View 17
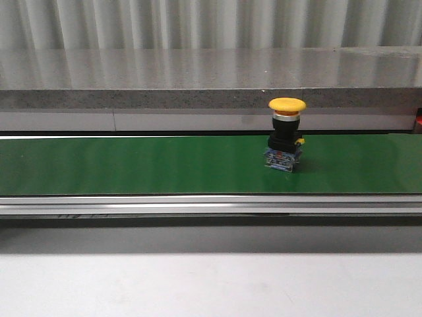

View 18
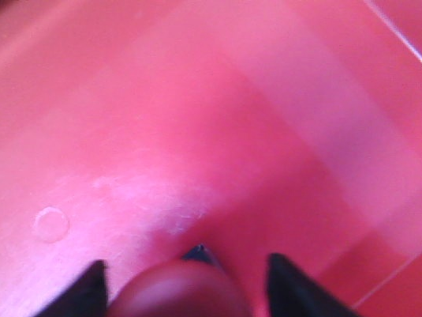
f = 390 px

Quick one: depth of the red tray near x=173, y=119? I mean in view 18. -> 0.175 metres.
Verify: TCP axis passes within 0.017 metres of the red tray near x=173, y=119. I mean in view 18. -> no
